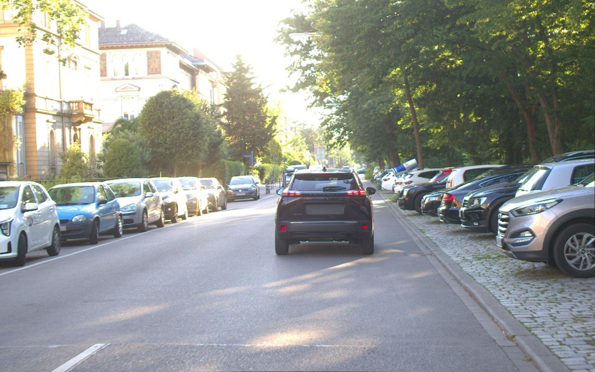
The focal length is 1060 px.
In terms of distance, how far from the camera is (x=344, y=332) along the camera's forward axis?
10373 millimetres

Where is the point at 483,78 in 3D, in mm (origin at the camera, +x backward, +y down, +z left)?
(-47949, -4632, -8494)

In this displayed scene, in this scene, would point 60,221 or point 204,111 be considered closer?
point 60,221

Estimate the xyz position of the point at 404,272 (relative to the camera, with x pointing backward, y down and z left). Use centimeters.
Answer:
(-1596, 136, -164)

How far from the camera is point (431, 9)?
125ft

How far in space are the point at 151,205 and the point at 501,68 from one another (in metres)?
25.7

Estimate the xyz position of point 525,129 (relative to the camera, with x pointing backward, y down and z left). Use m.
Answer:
(-46.49, -2.29, -10.07)

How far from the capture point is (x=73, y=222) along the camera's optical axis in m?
23.7

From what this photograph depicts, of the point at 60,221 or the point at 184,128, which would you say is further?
the point at 184,128

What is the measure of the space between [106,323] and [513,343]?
4175mm

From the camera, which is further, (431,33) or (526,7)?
(431,33)

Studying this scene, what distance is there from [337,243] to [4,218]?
575 centimetres

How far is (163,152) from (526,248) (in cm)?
5073

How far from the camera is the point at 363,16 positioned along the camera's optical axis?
3868cm

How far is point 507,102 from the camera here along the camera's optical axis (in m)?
47.8

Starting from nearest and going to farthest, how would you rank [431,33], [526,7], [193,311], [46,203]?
[193,311], [46,203], [526,7], [431,33]

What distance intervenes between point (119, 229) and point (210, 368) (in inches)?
699

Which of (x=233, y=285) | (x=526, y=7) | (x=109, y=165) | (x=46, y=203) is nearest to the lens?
(x=233, y=285)

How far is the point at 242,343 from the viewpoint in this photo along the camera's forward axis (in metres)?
9.65

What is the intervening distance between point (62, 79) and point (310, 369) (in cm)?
5713

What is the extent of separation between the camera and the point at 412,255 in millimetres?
19243

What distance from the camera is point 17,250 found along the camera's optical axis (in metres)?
18.1

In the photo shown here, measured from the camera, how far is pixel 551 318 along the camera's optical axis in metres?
10.6
